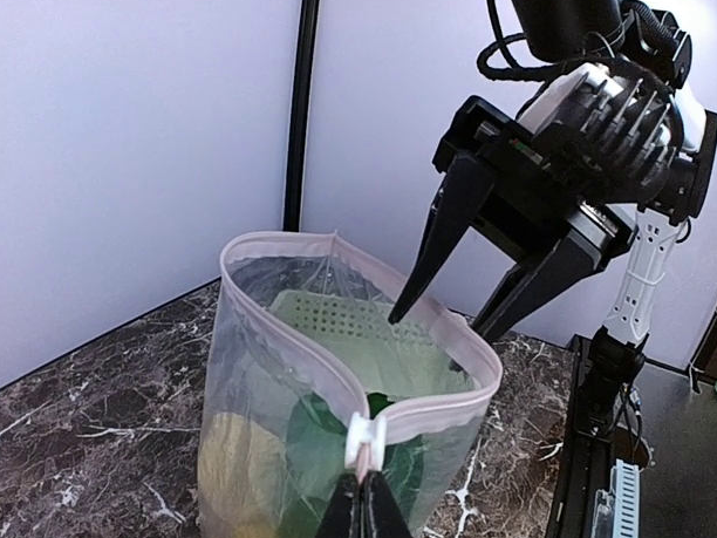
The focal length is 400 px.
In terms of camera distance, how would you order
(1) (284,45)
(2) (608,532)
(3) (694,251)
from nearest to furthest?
(2) (608,532), (3) (694,251), (1) (284,45)

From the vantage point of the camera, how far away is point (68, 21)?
1.289 feet

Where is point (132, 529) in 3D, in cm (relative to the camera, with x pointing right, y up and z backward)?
(-23.0, -26.5, -30.5)

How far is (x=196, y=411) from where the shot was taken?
477 mm

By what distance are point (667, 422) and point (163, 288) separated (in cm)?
95.5

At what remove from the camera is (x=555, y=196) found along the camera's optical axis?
6.35 inches

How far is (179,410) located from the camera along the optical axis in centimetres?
47.2

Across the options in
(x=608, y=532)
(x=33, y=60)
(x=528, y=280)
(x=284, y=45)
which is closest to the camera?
(x=528, y=280)

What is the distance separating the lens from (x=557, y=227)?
16.7 cm

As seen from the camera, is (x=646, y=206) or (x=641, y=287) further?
(x=641, y=287)

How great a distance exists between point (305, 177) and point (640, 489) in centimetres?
94.5

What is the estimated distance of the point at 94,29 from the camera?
0.435 meters

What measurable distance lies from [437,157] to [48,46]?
1.848ft

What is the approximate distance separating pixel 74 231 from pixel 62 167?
104mm

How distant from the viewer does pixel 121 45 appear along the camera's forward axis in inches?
19.15

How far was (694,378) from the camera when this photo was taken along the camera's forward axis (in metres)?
0.609

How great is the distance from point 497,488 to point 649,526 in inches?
8.70

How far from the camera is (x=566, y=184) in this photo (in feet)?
0.531

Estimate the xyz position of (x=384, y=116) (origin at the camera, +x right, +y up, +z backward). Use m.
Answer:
(0.058, 0.331, -0.833)

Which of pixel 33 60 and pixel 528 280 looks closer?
pixel 528 280

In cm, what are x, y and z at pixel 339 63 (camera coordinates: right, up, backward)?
(-4.3, 47.2, -84.5)

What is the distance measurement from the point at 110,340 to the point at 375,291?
0.562m

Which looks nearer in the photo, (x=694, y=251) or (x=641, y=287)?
(x=641, y=287)
